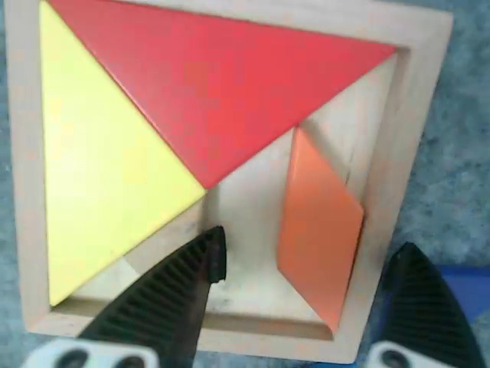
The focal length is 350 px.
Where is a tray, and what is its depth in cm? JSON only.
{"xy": [406, 130], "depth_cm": 11.0}
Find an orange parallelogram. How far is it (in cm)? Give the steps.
Pixel: (318, 231)
Edges: (280, 225), (358, 236)
Span in the image = √((358 - 280)² + (236 - 225)²) = 79 px
Actual span ≈ 2.7 cm
Distance = focal length · actual span / span in the image = 350 · 2.7 / 79 = 12.0 cm
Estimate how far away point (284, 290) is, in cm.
13.4
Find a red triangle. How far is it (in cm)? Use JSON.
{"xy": [223, 92], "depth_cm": 10.9}
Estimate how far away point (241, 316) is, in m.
0.137
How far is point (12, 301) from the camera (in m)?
0.138
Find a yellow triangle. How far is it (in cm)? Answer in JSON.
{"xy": [108, 169], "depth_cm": 11.7}
